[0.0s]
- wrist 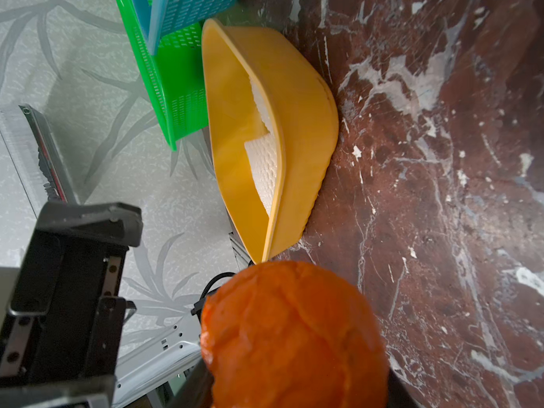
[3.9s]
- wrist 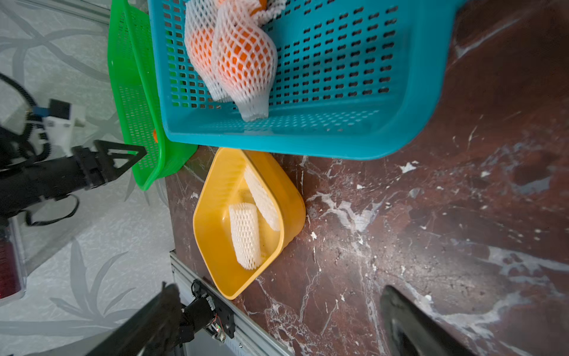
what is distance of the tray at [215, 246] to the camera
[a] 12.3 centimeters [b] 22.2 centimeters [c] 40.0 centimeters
c
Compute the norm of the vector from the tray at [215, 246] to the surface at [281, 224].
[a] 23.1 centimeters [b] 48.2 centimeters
a
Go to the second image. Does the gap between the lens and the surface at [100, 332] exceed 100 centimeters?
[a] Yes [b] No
b
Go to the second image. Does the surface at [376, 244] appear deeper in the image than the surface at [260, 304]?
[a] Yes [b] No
b
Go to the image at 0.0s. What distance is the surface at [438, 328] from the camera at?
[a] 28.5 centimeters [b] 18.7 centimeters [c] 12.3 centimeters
b
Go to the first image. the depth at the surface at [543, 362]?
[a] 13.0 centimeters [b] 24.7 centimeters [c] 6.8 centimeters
a
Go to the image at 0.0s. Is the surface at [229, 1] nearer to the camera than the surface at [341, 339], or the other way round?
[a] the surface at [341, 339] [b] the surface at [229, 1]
a
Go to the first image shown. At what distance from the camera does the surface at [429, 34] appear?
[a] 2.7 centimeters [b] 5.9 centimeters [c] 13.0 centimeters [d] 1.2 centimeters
c
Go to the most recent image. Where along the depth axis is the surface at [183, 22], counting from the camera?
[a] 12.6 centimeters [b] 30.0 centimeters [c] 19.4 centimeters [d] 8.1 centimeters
b
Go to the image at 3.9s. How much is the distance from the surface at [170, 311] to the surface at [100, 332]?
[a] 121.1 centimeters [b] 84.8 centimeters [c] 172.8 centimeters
b
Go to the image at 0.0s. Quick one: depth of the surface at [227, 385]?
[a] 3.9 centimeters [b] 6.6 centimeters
b
